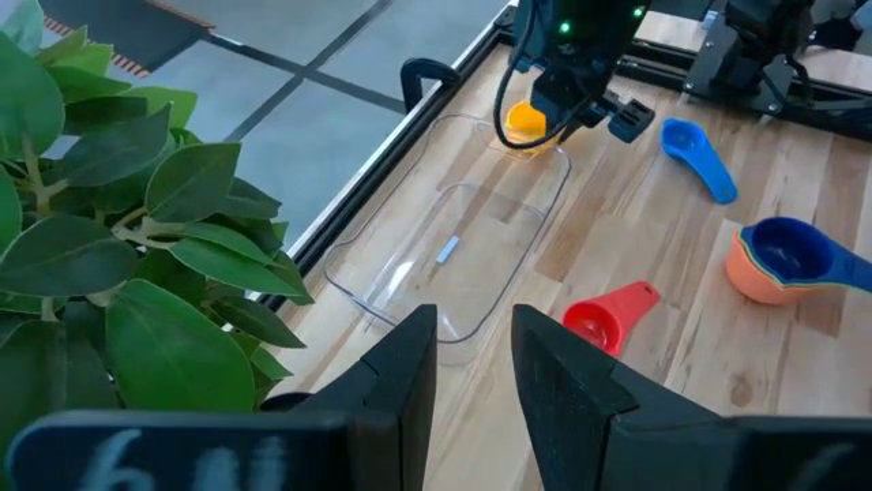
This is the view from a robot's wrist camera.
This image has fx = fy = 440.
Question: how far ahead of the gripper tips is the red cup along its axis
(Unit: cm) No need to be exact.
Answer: Approx. 31 centimeters.

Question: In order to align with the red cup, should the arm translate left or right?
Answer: Pretty sure it's right.

